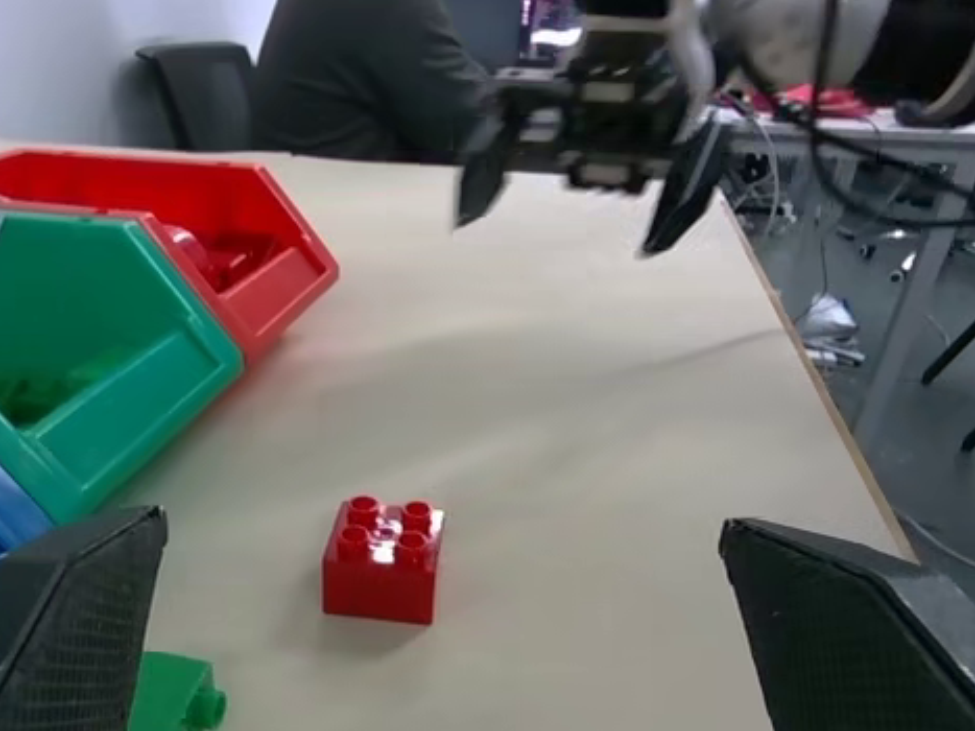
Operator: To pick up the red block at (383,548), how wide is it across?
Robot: 3.1 centimeters
